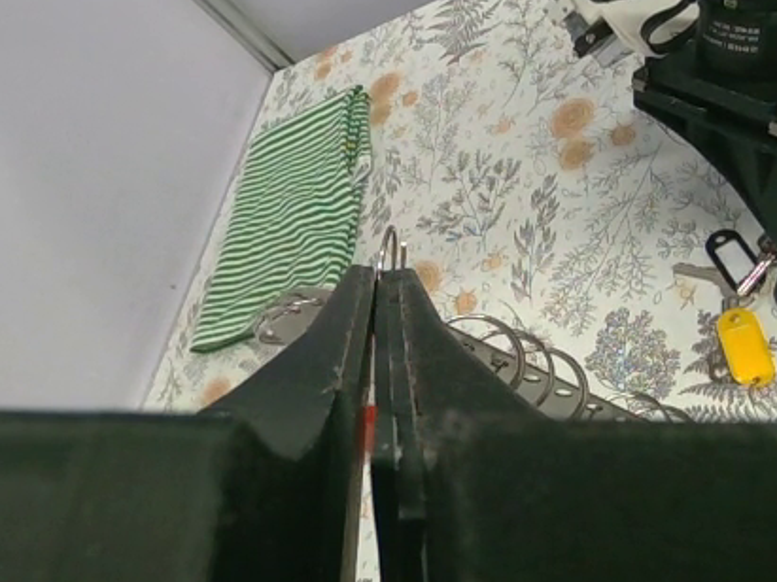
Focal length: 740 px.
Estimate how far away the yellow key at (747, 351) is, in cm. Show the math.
Real size ≈ 4.5 cm
Edge pixels: (733, 308), (758, 384)
Size in pixels = √((758 - 733)² + (384 - 308)²) = 80 px
Depth = focal length × real size / size in pixels = 740 × 4.5 / 80 = 41.6 cm
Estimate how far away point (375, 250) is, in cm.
65.8
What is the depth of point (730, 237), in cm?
44.7
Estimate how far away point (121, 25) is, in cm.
86.6
